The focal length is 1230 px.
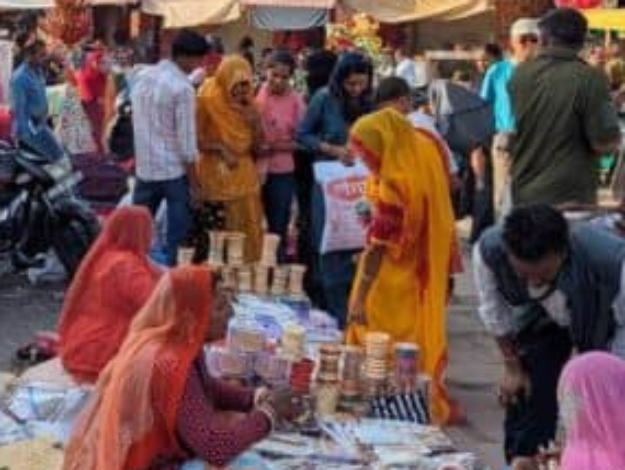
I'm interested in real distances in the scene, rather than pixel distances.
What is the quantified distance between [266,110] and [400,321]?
241 centimetres

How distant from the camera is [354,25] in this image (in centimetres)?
2240

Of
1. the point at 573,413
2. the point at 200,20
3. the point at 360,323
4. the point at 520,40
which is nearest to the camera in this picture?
the point at 573,413

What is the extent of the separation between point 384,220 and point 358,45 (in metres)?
14.9

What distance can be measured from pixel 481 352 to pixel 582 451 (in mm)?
3712

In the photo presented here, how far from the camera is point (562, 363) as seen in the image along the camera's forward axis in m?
4.32

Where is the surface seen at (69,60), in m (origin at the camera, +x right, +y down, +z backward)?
(-3.35, -2.41, -16.63)

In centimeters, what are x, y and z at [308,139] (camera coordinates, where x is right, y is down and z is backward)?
(-3, -56, -727)

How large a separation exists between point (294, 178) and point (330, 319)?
202 centimetres

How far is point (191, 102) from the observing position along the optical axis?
22.7 ft

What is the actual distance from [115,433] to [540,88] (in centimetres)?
299

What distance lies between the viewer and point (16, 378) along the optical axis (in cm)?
525

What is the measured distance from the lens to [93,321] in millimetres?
5225

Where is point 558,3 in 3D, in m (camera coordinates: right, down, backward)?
(4.38, -4.21, -22.96)

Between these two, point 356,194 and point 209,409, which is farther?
point 356,194

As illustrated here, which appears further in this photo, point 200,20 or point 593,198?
point 200,20

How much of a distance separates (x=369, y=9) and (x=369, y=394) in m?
17.9

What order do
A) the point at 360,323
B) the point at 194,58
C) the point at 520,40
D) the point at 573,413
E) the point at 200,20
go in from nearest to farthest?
the point at 573,413
the point at 360,323
the point at 194,58
the point at 520,40
the point at 200,20

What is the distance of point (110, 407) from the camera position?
11.7ft

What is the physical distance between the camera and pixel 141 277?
17.0 feet

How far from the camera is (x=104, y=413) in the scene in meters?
3.57

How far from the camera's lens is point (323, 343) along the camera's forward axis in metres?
5.26

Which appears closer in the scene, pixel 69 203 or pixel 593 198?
pixel 593 198
